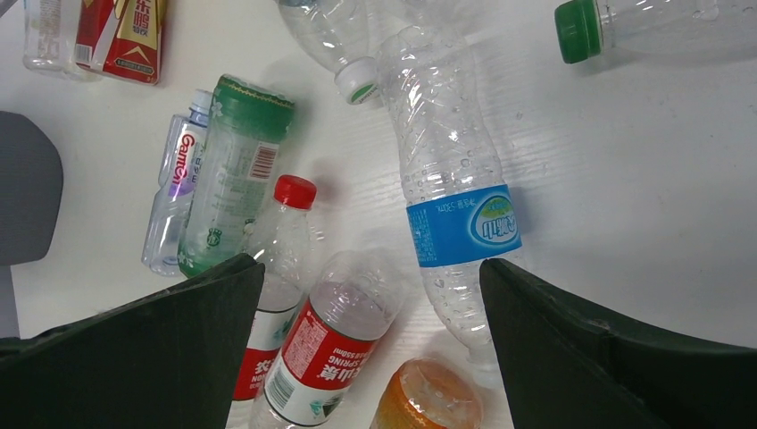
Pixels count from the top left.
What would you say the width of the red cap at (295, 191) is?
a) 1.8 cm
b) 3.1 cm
b
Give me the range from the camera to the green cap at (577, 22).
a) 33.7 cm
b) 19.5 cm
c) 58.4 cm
b
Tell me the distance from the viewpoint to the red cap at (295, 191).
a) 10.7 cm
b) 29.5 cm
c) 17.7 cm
b
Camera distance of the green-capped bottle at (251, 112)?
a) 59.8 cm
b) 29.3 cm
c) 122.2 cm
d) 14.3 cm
b
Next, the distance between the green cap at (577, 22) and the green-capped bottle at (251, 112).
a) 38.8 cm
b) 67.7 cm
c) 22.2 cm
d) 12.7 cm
c
